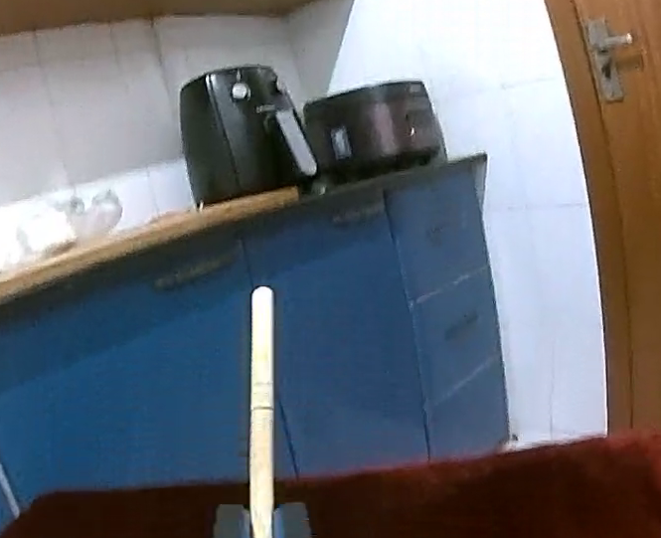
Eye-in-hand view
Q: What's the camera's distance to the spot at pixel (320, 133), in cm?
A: 143.4
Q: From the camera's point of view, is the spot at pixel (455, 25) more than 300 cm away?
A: No
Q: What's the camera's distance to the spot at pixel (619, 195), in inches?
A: 50.3
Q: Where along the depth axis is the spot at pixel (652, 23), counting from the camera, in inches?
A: 43.9
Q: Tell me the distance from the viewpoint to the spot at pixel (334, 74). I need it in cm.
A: 169.8
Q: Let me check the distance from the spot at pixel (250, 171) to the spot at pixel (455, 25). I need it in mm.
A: 667
